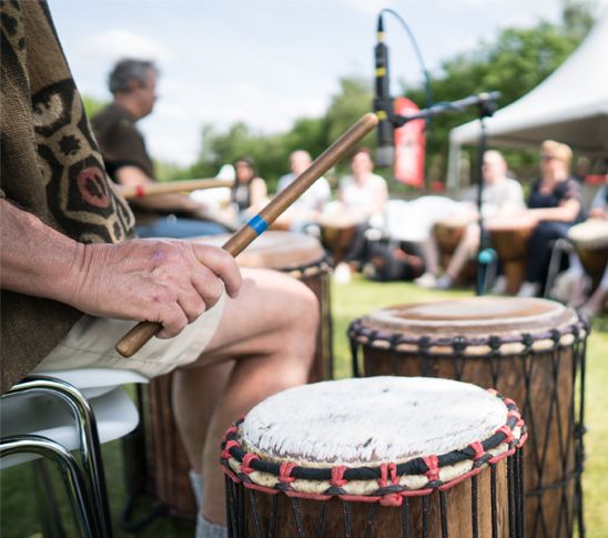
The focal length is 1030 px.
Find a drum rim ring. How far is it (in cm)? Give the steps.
Pixel: (372, 474)
Opposite edges: (232, 478), (520, 447)
Apparent span = sqrt((520 - 232)**2 + (478 - 447)**2) = 290 px
Physical span ~ 30.1 cm
Distance from the camera = focal length * physical span / apparent span = 1030 * 30.1 / 290 = 106.9 cm
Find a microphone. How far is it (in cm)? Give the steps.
Pixel: (383, 102)
Opposite edges: (380, 14), (386, 165)
Apparent span = sqrt((386 - 380)**2 + (165 - 14)**2) = 151 px
Physical span ~ 27.2 cm
Distance from the camera = focal length * physical span / apparent span = 1030 * 27.2 / 151 = 185.5 cm
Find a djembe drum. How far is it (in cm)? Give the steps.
Pixel: (376, 462)
Opposite edges: (223, 466), (520, 457)
Apparent span = sqrt((520 - 223)**2 + (466 - 457)**2) = 297 px
Physical span ~ 31.6 cm
Distance from the camera = focal length * physical span / apparent span = 1030 * 31.6 / 297 = 109.6 cm
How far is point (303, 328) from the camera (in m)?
1.403
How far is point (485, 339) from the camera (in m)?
1.461
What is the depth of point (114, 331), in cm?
122.8
